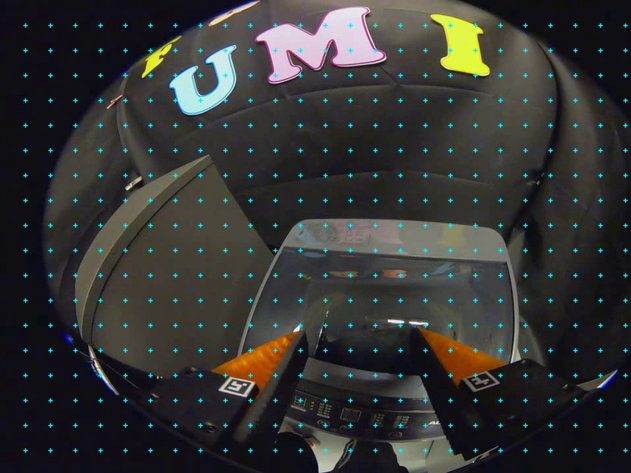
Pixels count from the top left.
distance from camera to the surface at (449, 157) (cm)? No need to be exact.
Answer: 54 centimeters
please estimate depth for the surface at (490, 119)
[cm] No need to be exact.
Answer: 38 centimeters
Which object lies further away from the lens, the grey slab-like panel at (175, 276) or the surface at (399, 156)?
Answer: The surface at (399, 156)
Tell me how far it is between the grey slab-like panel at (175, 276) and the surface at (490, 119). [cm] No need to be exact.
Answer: 83 centimeters
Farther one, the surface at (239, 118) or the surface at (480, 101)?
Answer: The surface at (239, 118)
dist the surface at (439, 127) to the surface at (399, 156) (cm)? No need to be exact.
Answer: 17 centimeters
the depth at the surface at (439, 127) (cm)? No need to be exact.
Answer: 47 centimeters
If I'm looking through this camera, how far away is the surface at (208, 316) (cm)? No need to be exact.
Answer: 27 centimeters
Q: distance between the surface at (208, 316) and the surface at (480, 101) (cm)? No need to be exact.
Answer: 84 centimeters
